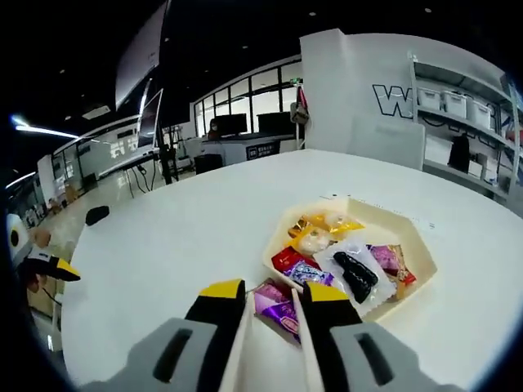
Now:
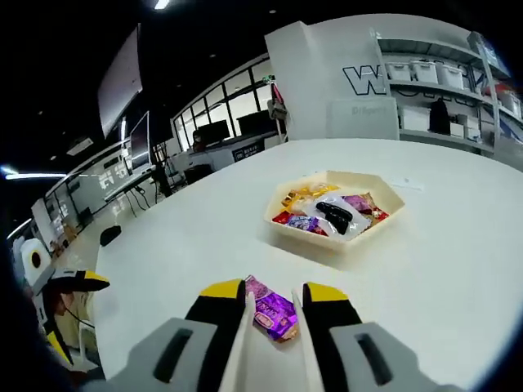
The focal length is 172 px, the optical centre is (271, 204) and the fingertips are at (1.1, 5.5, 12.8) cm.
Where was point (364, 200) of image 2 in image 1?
[393, 255]
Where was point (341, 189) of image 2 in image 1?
[365, 228]
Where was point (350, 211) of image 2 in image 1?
[376, 271]
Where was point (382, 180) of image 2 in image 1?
[413, 227]
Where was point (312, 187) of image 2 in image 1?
[329, 218]
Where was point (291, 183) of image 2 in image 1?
[303, 207]
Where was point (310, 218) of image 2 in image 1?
[324, 274]
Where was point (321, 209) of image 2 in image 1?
[340, 262]
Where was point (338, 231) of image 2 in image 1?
[356, 299]
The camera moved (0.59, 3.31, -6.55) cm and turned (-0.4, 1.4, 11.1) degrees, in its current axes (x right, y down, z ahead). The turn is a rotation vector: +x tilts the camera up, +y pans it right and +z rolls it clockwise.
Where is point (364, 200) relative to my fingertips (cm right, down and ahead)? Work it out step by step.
In image 1: (393, 255)
Lens distortion: too large to triangulate
Depth by eye: about 20.9 cm
Right of the camera: about 12.6 cm
Down from the camera: about -0.5 cm
From the fingertips = (right, down, depth) - fingertips = (12.6, -0.5, 20.9) - (1.1, 5.5, 12.8) = (11.5, -6.0, 8.1) cm
Between the fingers? no
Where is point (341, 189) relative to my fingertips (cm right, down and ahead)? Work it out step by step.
In image 1: (365, 228)
Lens distortion: too large to triangulate
Depth by eye: about 29.8 cm
Right of the camera: about 12.9 cm
Down from the camera: about -2.8 cm
From the fingertips = (right, down, depth) - fingertips = (12.9, -2.8, 29.8) - (1.1, 5.5, 12.8) = (11.8, -8.3, 17.0) cm
Between the fingers? no
